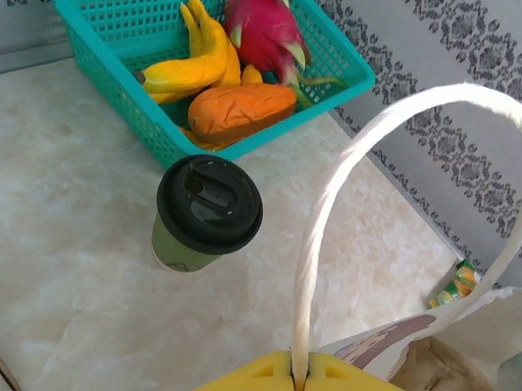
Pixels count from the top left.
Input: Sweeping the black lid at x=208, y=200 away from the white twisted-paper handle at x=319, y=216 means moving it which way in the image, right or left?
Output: left
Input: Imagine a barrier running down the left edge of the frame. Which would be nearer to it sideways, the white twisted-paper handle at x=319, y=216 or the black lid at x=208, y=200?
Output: the black lid
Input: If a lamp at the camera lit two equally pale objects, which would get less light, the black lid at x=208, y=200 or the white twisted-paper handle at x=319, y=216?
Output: the black lid
